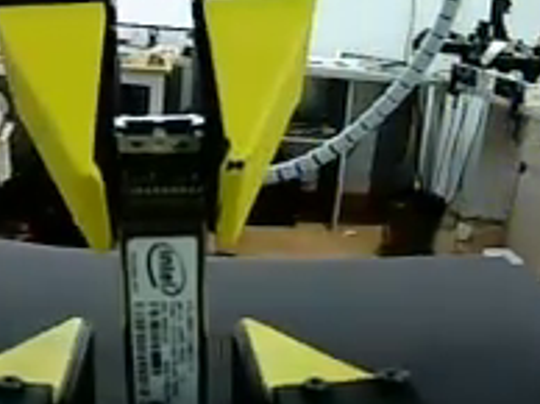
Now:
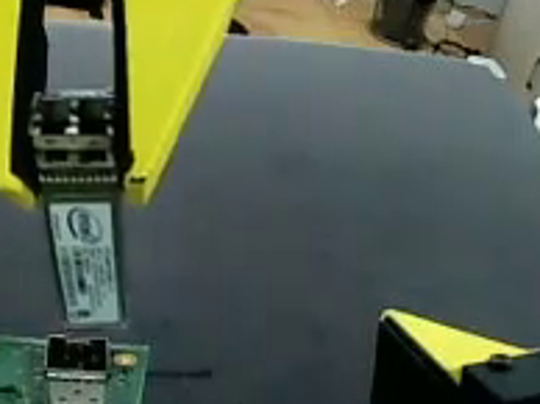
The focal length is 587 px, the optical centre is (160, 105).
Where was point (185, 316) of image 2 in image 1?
out of view
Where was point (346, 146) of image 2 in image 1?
[373, 348]
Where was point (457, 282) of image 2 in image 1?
out of view
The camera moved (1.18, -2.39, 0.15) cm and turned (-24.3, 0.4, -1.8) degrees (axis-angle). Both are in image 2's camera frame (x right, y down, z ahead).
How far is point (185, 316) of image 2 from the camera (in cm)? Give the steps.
In image 1: out of view, so can't triangulate
Depth: about 32.2 cm
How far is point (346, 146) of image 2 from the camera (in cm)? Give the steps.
In image 1: (373, 348)
Lens distortion: too large to triangulate
Depth: about 46.1 cm
